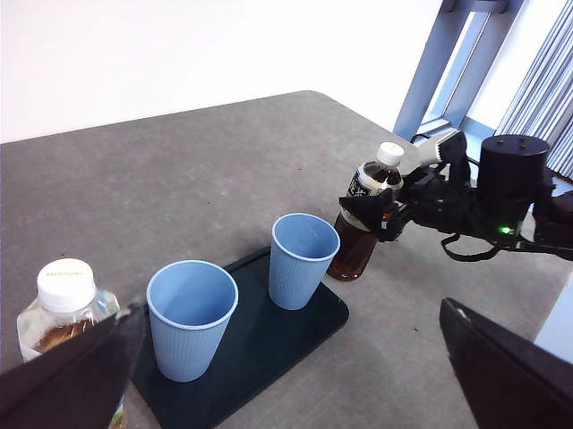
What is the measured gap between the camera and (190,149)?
2.600 feet

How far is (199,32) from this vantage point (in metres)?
0.822

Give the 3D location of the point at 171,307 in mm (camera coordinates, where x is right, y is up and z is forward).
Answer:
(-125, -95, 417)

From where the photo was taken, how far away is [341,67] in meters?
1.269

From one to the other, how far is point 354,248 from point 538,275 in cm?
38.5

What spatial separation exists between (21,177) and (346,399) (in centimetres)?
56.7

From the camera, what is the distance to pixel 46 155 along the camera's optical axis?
0.676 m

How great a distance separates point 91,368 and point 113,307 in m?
0.203

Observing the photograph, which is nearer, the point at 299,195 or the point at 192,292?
the point at 192,292

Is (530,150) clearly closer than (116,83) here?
Yes

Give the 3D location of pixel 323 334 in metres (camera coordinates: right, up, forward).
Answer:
(0.038, -0.152, 0.517)

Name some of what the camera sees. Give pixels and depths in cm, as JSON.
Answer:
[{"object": "dark bottle", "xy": [357, 246], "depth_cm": 56.5}]

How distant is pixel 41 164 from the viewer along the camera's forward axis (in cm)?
65.6

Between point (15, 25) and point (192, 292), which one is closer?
point (192, 292)

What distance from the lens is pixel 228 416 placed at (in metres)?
0.411

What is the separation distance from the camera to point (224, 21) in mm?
851

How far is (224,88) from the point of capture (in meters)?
0.957

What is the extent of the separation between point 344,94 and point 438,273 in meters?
0.865
